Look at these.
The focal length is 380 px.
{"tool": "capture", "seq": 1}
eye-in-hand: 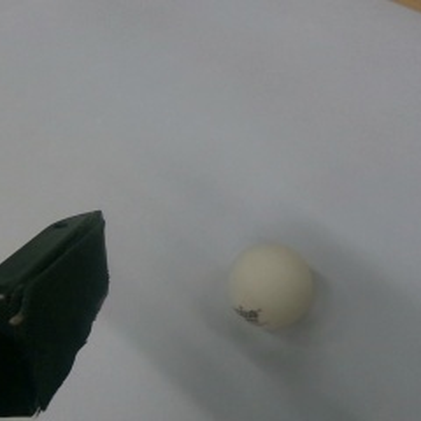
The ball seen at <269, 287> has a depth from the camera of 16.4 centimetres.
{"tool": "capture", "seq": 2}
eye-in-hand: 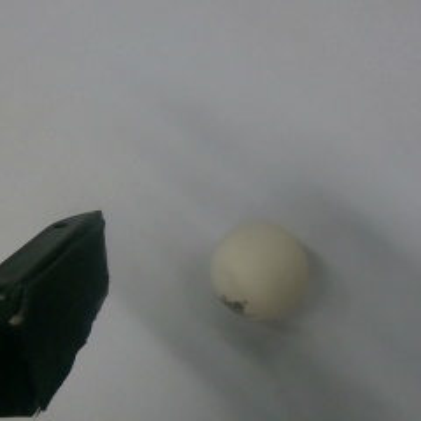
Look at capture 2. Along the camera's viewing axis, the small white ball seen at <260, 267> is 14.2 centimetres out.
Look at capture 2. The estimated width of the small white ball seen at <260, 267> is 3.9 centimetres.
